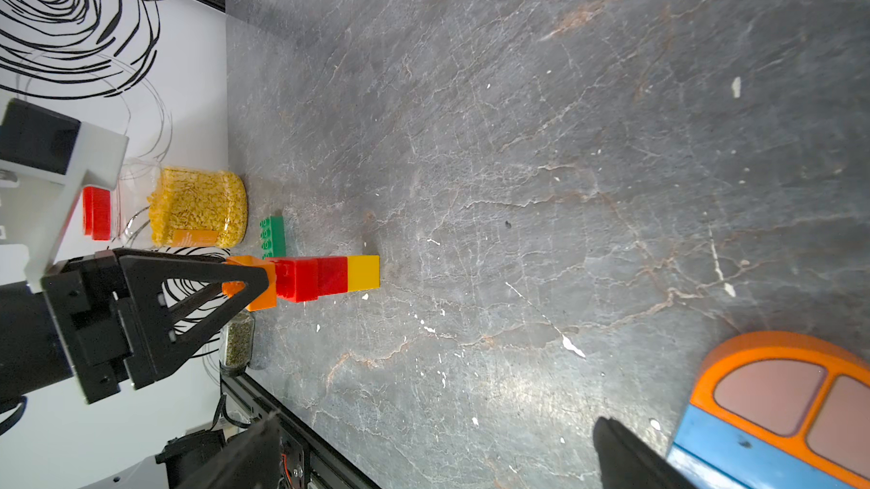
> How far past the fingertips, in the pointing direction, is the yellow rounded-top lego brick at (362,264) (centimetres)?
About 21.6 centimetres
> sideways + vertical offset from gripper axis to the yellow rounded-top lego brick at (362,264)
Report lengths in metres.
Left by 0.077 metres; down by 0.063 metres
